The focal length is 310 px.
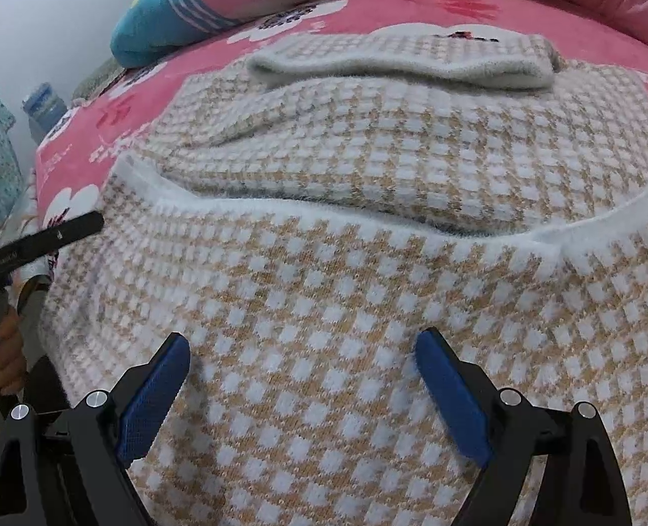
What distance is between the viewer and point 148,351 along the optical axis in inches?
5.77

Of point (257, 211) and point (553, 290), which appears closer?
point (553, 290)

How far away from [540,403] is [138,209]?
278 millimetres

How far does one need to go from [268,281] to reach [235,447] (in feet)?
0.25

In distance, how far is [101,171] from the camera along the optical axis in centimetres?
33.0

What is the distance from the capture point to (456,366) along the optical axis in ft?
0.28

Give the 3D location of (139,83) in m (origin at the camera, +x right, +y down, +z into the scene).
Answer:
(-0.429, -0.423, 0.544)

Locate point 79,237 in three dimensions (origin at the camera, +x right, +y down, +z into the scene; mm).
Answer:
(-183, -18, 181)

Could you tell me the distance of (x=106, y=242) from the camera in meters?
0.20

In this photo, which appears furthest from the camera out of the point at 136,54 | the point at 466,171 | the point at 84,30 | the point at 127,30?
the point at 84,30

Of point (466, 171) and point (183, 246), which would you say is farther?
point (183, 246)

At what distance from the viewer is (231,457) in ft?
0.36

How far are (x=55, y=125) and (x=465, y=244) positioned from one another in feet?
4.49

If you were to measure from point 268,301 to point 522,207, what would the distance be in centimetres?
11.8

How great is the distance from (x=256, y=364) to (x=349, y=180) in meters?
0.09

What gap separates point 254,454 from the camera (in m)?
0.11

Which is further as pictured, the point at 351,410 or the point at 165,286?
the point at 165,286

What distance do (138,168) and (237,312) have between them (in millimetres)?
180

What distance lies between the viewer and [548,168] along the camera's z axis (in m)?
0.11

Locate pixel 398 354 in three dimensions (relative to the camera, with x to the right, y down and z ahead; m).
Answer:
(0.028, 0.035, 0.112)

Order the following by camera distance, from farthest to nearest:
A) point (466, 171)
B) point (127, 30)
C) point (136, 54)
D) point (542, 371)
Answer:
point (136, 54) → point (127, 30) → point (466, 171) → point (542, 371)

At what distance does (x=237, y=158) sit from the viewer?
17.3 cm

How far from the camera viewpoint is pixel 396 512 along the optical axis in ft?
0.28
